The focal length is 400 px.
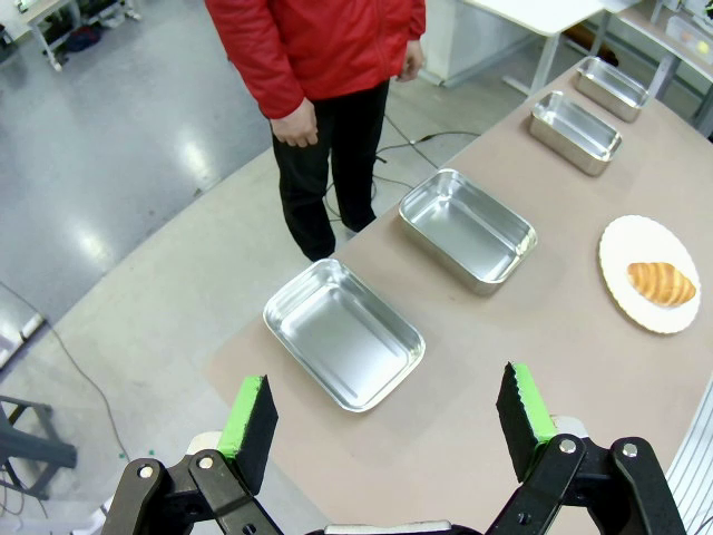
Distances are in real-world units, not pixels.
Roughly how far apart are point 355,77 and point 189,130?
5.289 feet

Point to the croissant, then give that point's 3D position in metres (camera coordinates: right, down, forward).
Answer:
(661, 282), at (0.480, 0.014, 0.510)

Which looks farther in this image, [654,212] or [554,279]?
[654,212]

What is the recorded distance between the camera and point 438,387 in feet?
1.622

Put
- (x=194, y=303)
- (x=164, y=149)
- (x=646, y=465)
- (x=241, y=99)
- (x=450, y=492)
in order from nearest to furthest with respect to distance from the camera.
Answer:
(x=646, y=465) → (x=450, y=492) → (x=194, y=303) → (x=164, y=149) → (x=241, y=99)

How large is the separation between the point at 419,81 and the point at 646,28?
1.342 m

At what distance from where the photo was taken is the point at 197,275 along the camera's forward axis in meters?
1.603

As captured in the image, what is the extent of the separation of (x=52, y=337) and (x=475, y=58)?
8.807 feet

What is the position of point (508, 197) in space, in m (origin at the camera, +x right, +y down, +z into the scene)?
(0.254, -0.127, 0.636)

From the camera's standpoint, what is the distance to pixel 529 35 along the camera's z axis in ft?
7.633

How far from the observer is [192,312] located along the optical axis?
1.524 m

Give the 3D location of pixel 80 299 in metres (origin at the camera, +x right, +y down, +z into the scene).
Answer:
(-1.268, 0.118, 1.558)

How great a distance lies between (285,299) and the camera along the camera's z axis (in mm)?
509

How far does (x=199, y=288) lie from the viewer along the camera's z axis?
1.577 metres

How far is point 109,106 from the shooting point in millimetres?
2246

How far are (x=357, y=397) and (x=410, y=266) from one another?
20.1cm

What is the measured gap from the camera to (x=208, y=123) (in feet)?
6.773

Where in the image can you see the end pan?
(347,332)

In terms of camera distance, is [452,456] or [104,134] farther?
[104,134]
